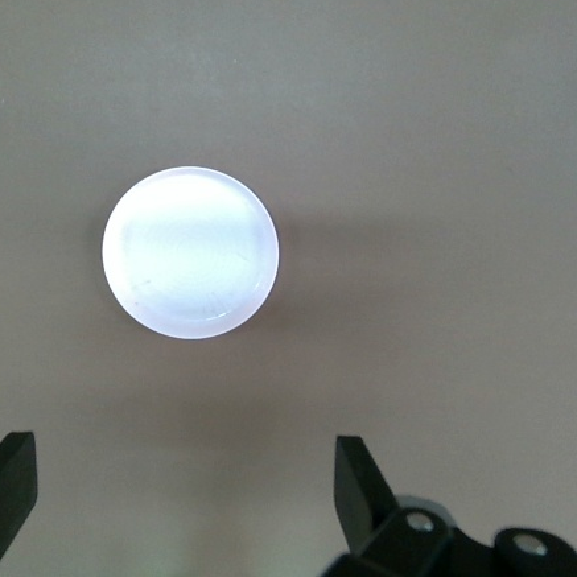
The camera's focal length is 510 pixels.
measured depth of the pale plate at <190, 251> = 21.4 inches
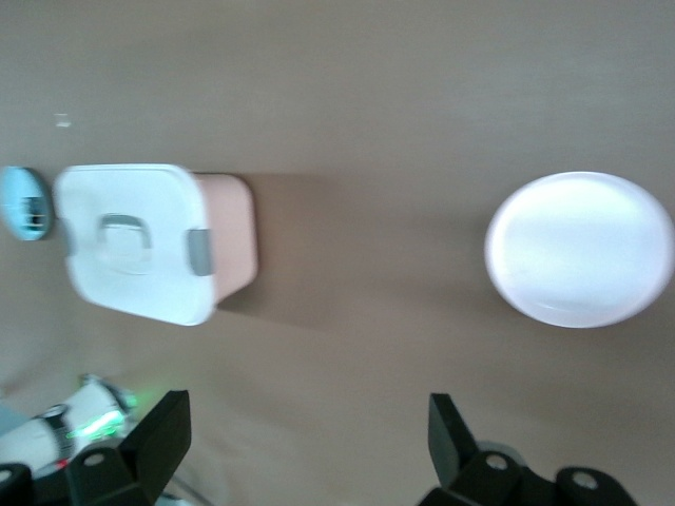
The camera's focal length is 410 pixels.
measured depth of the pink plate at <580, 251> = 18.5 inches
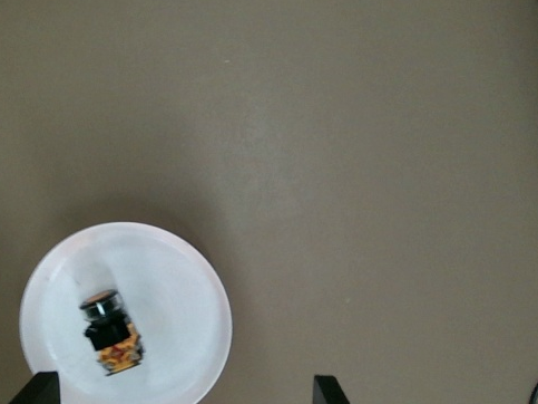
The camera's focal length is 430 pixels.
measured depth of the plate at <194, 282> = 15.0 inches
